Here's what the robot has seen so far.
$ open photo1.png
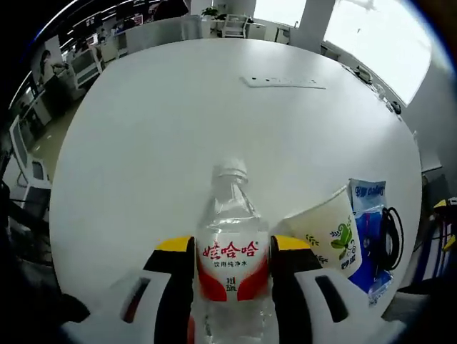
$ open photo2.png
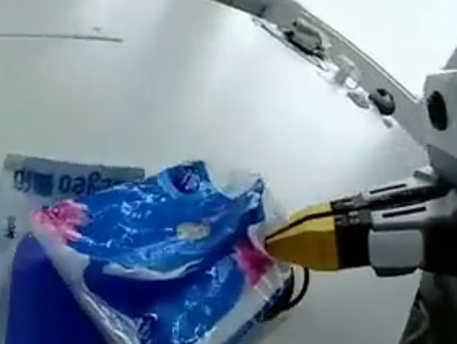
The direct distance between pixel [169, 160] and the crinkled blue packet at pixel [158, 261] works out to 17.9cm.
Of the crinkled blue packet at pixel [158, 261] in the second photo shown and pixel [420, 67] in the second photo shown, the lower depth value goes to the crinkled blue packet at pixel [158, 261] in the second photo shown.
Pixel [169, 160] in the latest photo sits 31.8cm from the camera.
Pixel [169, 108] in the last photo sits 39.6cm from the camera.
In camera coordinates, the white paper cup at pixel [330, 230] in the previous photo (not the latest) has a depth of 9.3cm.
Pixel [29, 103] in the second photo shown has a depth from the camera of 27.5cm.
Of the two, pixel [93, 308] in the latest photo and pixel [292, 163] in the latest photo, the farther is pixel [292, 163] in the latest photo.
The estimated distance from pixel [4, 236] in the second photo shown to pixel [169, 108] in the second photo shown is 26.4cm.
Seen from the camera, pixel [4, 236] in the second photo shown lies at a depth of 16.5cm.
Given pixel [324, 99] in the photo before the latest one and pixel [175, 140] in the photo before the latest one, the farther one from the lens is pixel [324, 99] in the photo before the latest one.
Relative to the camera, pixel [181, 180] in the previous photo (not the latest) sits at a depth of 16.1cm.
